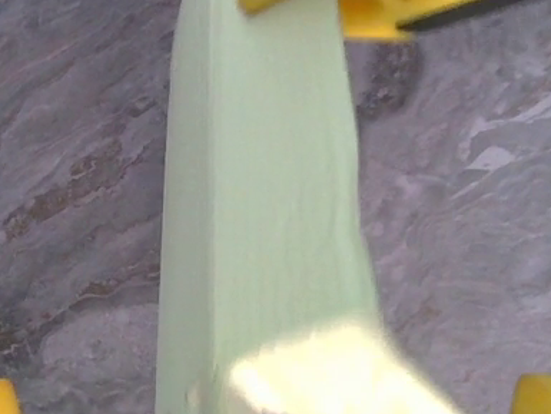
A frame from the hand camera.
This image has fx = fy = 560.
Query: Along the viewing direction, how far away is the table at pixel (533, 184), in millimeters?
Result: About 430 millimeters
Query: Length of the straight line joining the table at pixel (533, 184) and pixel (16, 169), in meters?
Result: About 0.43 meters
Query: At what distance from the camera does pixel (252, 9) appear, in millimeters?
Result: About 127 millimeters
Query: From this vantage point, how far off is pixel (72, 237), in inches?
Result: About 18 inches
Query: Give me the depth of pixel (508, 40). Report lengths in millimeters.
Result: About 496 millimeters
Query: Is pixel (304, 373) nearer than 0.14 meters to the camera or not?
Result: Yes
